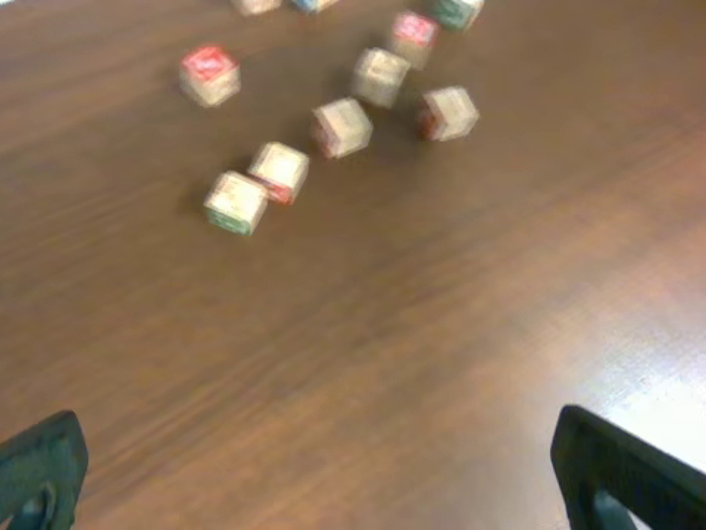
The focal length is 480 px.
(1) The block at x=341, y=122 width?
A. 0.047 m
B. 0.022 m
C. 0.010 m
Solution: A
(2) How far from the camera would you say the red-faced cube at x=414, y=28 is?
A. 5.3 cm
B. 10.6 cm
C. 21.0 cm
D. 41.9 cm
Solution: D
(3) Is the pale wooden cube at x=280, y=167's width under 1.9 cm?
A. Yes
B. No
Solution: B
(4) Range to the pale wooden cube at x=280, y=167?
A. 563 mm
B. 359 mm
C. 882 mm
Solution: B
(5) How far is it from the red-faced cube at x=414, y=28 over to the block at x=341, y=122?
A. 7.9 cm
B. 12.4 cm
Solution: B
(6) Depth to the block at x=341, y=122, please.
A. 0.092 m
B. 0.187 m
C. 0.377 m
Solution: C
